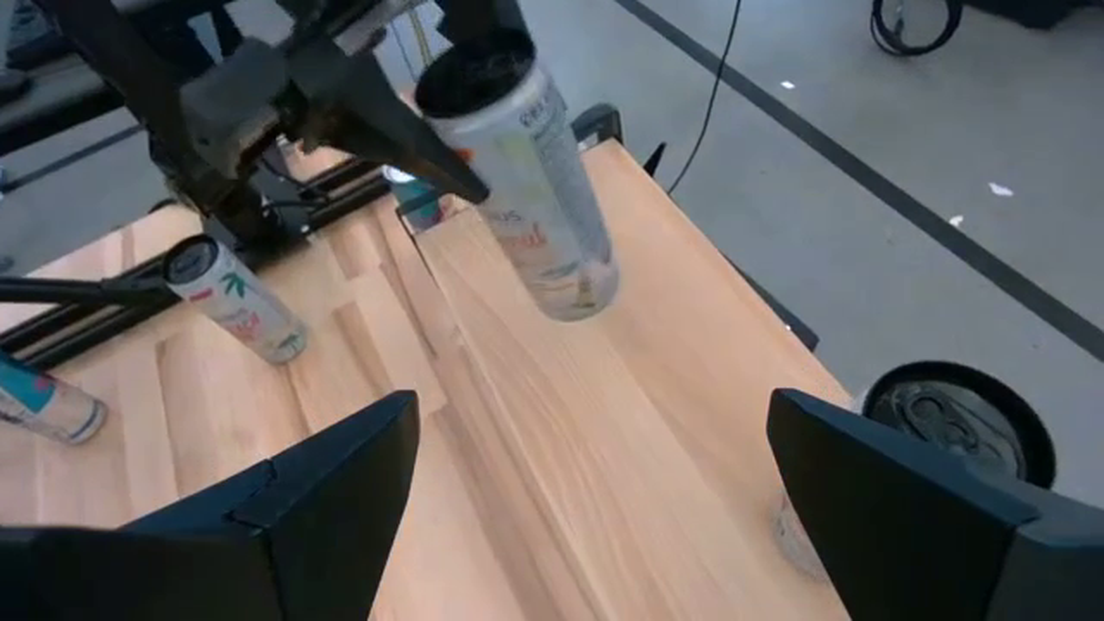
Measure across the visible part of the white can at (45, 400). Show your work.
True span: about 5.2 cm
Edges: (33, 430), (55, 380)
Span in pixels = sqrt((55 - 33)^2 + (430 - 380)^2) = 55 px
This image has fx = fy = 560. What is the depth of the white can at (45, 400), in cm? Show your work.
Distance from the camera = focal length * true span / span in pixels = 560 * 5.2 / 55 = 52.9 cm
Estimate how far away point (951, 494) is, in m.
0.065
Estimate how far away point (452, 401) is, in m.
0.551
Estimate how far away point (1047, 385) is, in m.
1.252
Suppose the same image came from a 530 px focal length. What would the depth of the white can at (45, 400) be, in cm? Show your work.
Distance from the camera = focal length * true span / span in pixels = 530 * 5.2 / 55 = 50.1 cm
